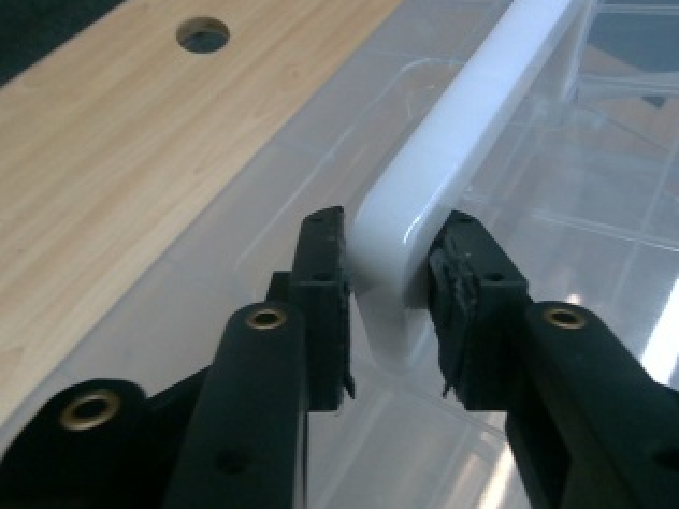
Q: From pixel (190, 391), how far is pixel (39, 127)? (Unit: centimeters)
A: 40.5 cm
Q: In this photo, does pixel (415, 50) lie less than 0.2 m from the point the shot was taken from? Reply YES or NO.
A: NO
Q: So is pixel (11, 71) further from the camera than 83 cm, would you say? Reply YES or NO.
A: YES
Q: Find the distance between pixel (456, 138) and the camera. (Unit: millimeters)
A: 107 mm
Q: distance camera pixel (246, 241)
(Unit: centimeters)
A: 36.1 cm
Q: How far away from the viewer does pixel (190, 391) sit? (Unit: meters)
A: 0.072 m
